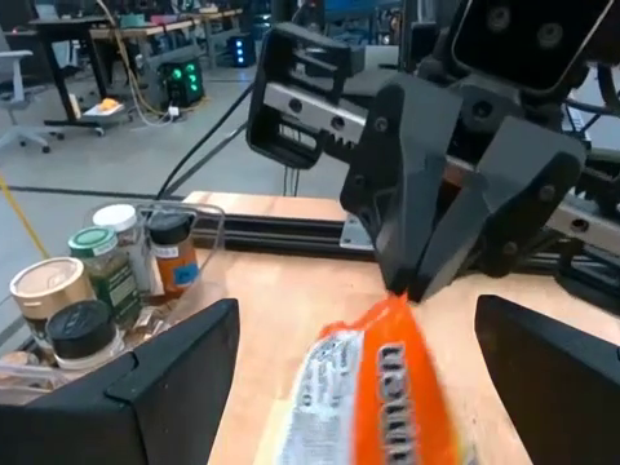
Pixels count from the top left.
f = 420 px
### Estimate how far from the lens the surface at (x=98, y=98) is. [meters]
Somewhere near 3.993 m.

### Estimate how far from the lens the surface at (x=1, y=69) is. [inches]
Somewhere near 124.1 in.

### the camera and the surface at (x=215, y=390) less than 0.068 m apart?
no

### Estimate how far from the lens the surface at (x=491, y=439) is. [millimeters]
About 338 mm from the camera.

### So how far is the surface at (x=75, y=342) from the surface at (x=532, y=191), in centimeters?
It's about 31.0 cm.

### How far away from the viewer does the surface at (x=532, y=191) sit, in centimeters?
I'd estimate 14.0 cm.

